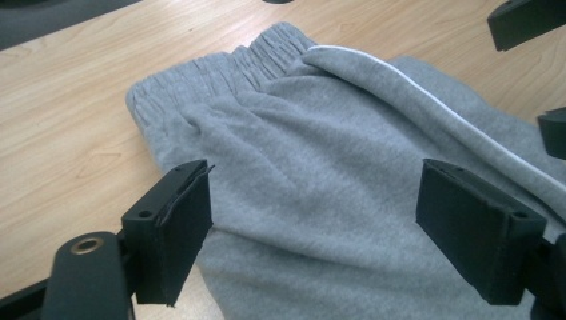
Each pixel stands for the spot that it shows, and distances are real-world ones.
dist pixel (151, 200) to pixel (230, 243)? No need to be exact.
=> 0.08 m
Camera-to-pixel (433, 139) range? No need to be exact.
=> 0.16 m
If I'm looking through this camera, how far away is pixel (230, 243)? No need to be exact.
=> 0.14 m
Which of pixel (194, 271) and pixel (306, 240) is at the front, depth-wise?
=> pixel (306, 240)
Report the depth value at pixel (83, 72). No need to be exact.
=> 0.26 m
